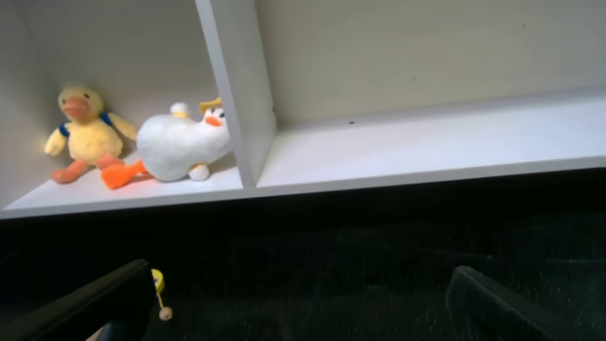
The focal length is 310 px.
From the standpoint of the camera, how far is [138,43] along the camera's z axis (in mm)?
421

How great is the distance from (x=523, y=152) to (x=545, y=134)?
0.06 meters

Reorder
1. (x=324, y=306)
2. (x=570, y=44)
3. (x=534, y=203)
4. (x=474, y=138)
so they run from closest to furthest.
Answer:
(x=324, y=306) → (x=474, y=138) → (x=534, y=203) → (x=570, y=44)

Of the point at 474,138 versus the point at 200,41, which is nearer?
the point at 474,138

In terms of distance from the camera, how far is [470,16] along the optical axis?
1.278 feet

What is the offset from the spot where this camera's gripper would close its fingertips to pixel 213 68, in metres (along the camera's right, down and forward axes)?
(-0.075, -0.120, 0.164)

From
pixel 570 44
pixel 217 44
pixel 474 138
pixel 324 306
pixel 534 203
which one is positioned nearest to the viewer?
pixel 217 44

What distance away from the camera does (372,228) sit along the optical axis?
372 millimetres

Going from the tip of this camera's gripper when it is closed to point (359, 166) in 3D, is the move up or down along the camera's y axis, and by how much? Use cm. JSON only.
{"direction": "up", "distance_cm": 3.8}

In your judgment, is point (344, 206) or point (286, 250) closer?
point (286, 250)

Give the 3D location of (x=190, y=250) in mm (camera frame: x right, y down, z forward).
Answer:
(-139, 97, 389)

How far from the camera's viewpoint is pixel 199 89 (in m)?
0.44

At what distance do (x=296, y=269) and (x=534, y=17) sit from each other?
16.71 inches

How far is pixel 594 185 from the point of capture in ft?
1.24

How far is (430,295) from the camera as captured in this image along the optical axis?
0.28m

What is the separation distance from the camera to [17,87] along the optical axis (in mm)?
397

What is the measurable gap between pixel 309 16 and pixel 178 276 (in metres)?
0.36

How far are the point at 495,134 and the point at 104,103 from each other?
526 millimetres

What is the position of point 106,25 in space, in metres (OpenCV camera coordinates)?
(-0.262, -0.199, 0.413)

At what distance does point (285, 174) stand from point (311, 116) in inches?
6.34

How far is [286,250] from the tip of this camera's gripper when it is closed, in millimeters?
269

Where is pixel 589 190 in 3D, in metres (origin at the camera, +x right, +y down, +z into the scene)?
(0.347, 0.021, 0.371)

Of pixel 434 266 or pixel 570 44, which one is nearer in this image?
pixel 434 266

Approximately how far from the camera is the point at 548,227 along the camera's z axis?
1.079 feet

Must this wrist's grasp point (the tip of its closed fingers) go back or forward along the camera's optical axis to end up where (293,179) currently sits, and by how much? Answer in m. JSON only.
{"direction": "forward", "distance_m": 0.219}

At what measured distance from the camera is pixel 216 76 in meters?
0.27

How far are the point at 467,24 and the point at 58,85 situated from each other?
1.890 ft
